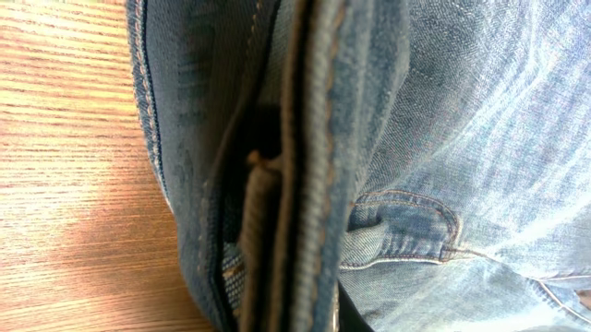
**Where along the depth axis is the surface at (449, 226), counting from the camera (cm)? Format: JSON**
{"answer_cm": 23.2}

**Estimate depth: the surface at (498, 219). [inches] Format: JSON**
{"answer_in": 9.5}

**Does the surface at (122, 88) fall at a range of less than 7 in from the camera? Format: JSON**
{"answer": true}

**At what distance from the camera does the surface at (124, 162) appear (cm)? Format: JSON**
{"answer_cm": 12.8}

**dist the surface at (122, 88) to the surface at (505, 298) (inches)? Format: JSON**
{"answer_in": 13.9}

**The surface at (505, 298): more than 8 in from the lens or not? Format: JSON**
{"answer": true}

